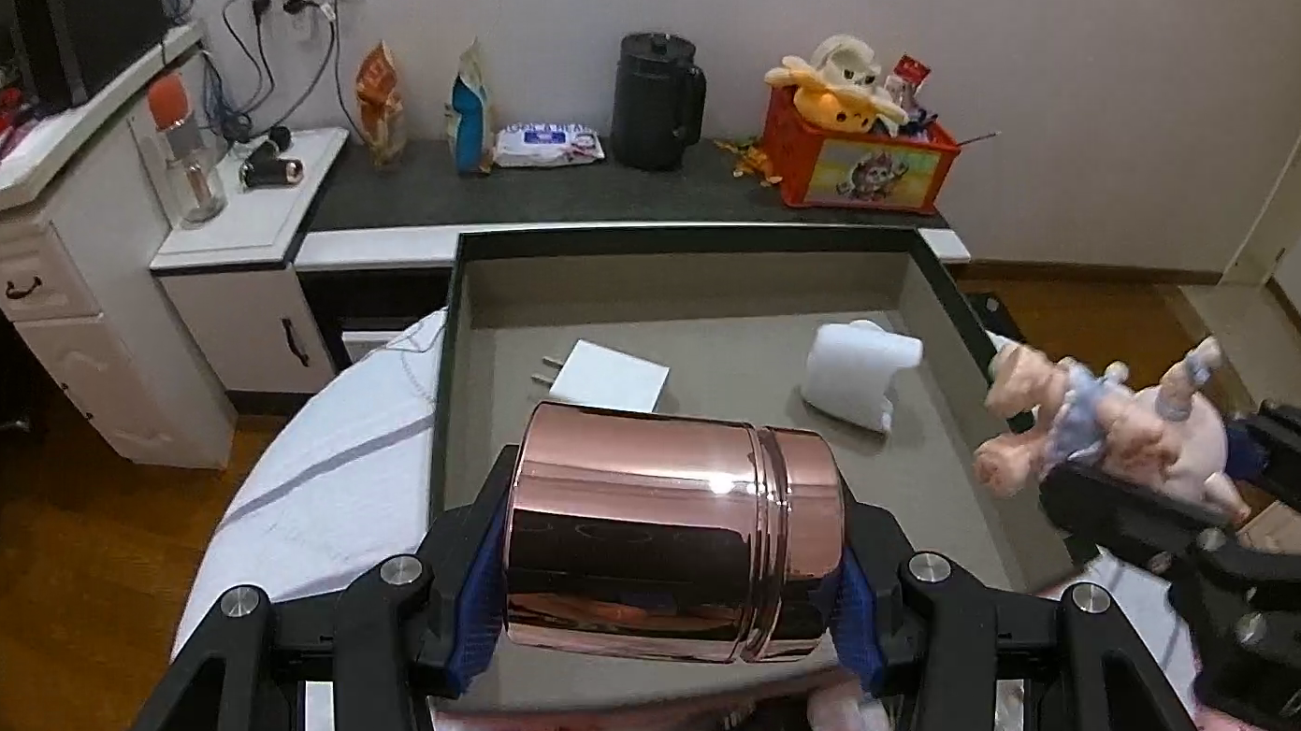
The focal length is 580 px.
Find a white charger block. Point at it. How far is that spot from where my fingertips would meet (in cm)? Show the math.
Where the fingertips would meet: at (657, 459), depth: about 13.1 cm
White charger block: at (597, 375), depth: about 28.2 cm
Forward = object depth - fingertip depth = 28.2 - 13.1 = 15.1 cm
Right of the fingertips: about -3.0 cm
Down from the fingertips: about -0.2 cm
Straight-line distance = sqrt(forward^2 + right^2 + down^2) = sqrt(15.1^2 + (-3.0)^2 + (-0.2)^2) = 15.4 cm
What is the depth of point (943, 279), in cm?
32.0
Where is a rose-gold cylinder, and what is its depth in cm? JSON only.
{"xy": [654, 536], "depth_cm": 8.2}
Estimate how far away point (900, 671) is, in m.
0.063
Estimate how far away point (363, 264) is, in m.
0.805
